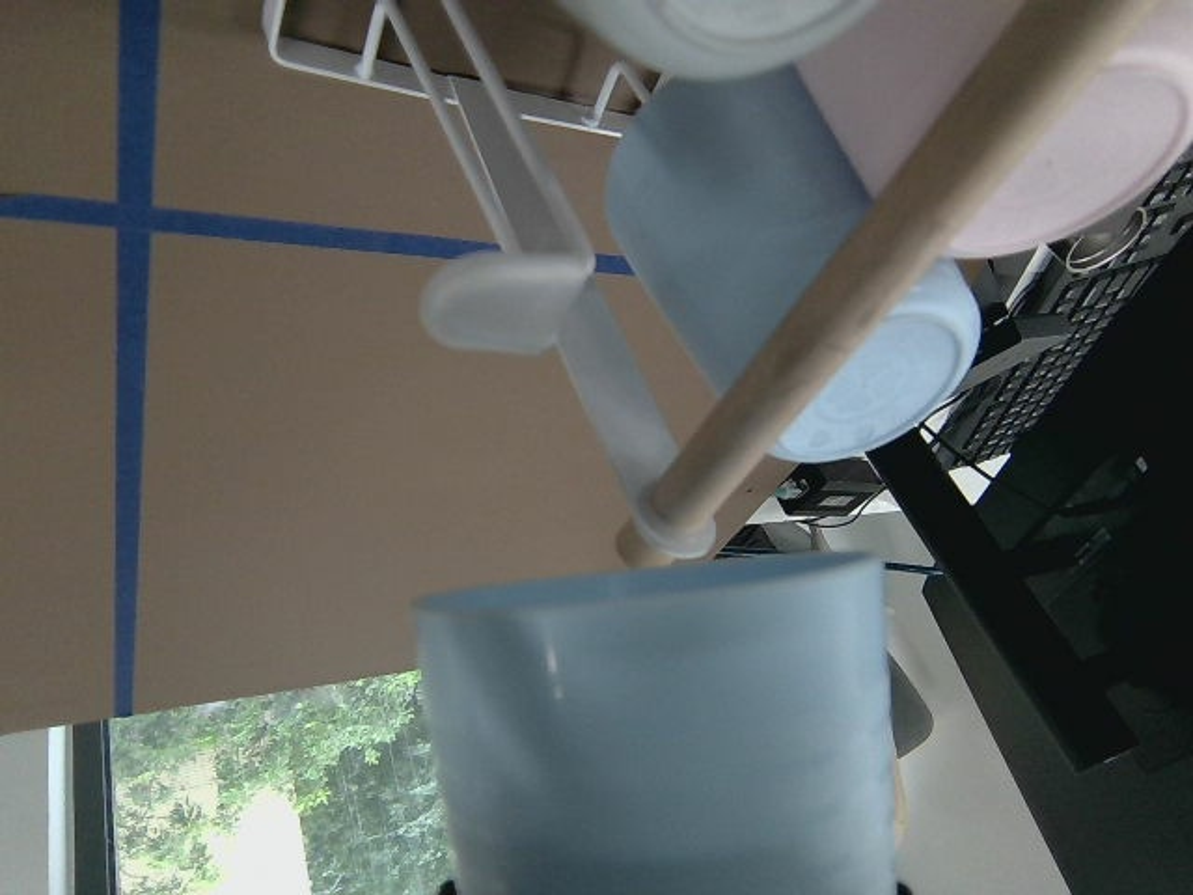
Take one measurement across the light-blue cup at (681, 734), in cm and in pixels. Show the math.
Actual size: about 5.7 cm
Edge pixels: (434, 750), (890, 721)
Apparent size = sqrt((890 - 434)^2 + (750 - 721)^2) = 457 px
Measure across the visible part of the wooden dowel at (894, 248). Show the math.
Actual size: about 1.2 cm
Edge pixels: (863, 222), (923, 272)
Apparent size = sqrt((923 - 863)^2 + (272 - 222)^2) = 78 px
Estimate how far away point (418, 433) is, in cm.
41.3
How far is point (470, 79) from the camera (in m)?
0.28
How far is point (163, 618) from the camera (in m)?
0.47
